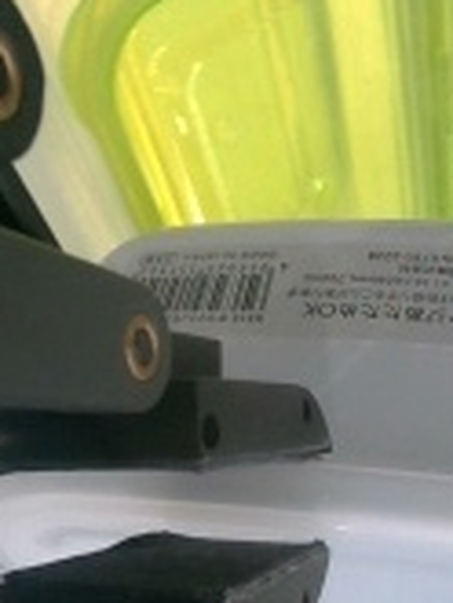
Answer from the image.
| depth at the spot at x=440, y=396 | 4.8 in |
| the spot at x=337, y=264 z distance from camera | 6.0 in |
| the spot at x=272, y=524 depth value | 4.3 in |
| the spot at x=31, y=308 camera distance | 2.4 in |
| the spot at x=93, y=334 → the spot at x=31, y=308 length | 0.3 in |
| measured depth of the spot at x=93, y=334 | 2.7 in |
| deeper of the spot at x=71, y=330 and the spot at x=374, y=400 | the spot at x=374, y=400 |
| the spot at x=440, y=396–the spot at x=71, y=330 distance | 2.9 in |
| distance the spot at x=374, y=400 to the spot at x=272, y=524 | 1.1 in |
